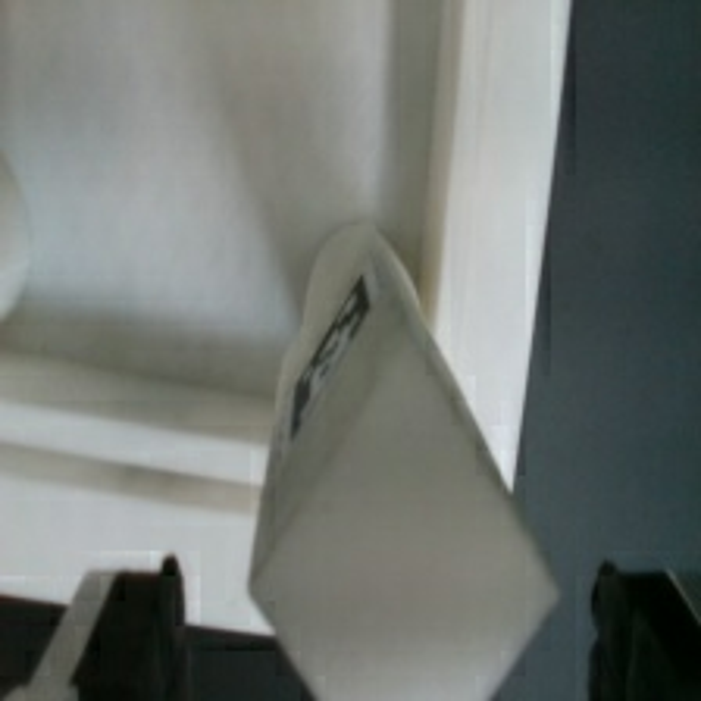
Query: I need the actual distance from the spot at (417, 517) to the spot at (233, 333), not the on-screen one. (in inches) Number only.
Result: 3.9
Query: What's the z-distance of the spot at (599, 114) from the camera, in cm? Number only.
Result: 16.0
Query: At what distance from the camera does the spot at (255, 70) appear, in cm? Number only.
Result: 14.6
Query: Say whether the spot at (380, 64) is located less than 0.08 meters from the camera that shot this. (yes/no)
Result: no
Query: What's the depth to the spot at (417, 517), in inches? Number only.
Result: 2.7
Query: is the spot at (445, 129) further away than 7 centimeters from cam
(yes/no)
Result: yes
